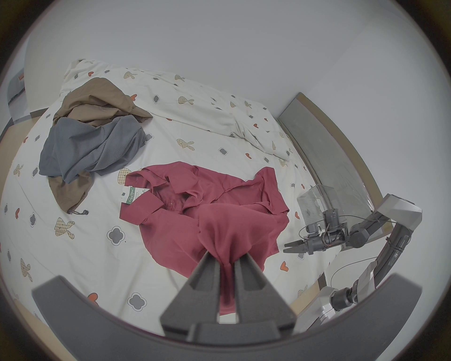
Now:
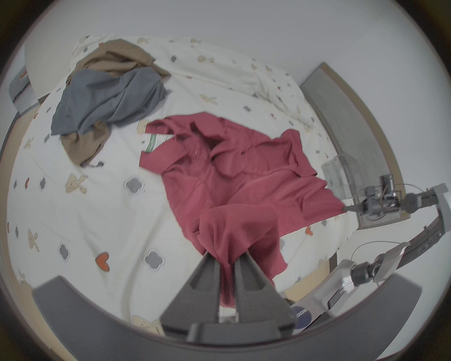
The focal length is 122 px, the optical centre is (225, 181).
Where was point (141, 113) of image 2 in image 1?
[121, 162]
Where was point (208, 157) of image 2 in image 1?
[181, 208]
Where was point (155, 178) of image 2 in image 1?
[134, 229]
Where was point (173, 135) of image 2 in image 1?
[150, 187]
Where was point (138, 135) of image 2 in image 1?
[118, 185]
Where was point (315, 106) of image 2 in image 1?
[292, 137]
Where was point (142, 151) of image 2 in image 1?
[122, 203]
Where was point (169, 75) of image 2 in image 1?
[150, 118]
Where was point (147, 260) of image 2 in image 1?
[131, 302]
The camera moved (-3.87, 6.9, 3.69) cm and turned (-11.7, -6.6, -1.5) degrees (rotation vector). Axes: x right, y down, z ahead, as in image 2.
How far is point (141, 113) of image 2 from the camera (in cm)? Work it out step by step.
In image 1: (121, 162)
Lens distortion: too large to triangulate
Depth ≈ 28.3 cm
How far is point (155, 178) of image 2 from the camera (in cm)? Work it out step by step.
In image 1: (134, 229)
Lens distortion: too large to triangulate
Depth ≈ 26.2 cm
